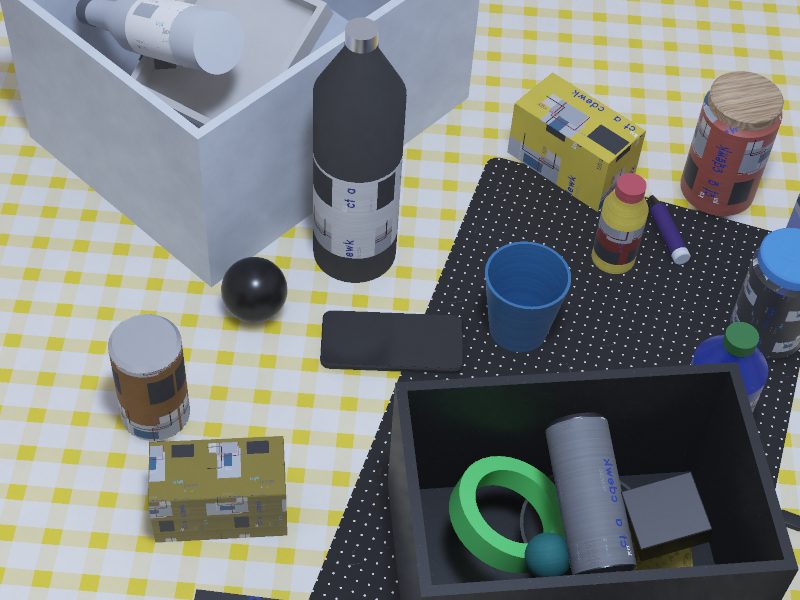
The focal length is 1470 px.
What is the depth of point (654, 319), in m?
1.515
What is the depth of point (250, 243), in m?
1.523
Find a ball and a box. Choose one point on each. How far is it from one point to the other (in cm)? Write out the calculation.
Ball: pixel (254, 289), depth ≈ 144.1 cm
Box: pixel (574, 140), depth ≈ 155.7 cm
Difference in the image plane ≈ 36.5 cm
Depth difference = 155.7 - 144.1 = 11.6 cm
Total distance = √(difference in the image plane² + depth difference²) = √(36.5² + 11.6²) = 38.3 cm
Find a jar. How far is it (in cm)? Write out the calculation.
Pixel: (732, 143)
Edge pixels: (708, 213), (755, 73)
Size in the image = √((755 - 708)² + (213 - 73)²) = 148 px
Actual size ≈ 16.1 cm
Distance from the camera = focal length × actual size / size in the image = 1470 × 16.1 / 148 = 159.9 cm
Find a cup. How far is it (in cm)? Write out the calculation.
Pixel: (528, 286)
Edge pixels: (528, 242), (528, 350)
Size in the image = 350 - 242 = 108 px
Actual size ≈ 10.9 cm
Distance from the camera = focal length × actual size / size in the image = 1470 × 10.9 / 108 = 148.4 cm
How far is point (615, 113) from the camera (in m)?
1.585
